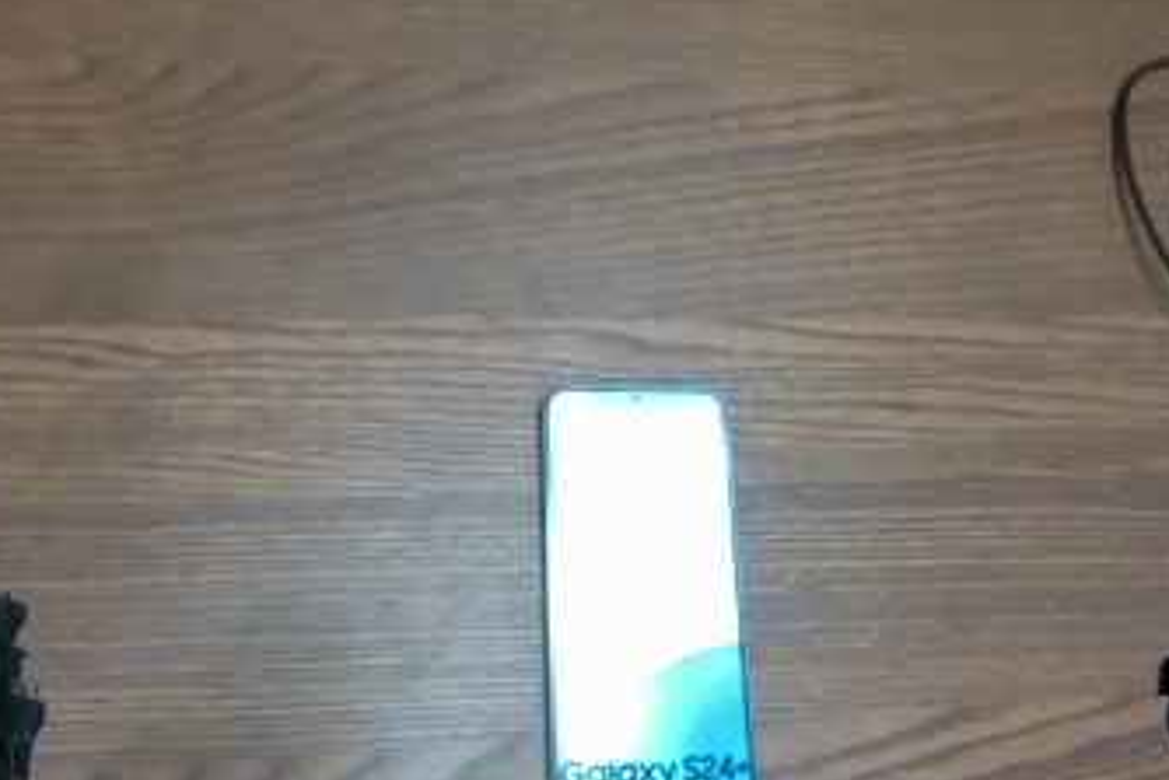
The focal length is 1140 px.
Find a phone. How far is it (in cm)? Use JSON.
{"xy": [652, 729], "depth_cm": 41.7}
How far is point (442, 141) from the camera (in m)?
0.501
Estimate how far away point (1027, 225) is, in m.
0.541
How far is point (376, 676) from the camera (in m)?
0.414
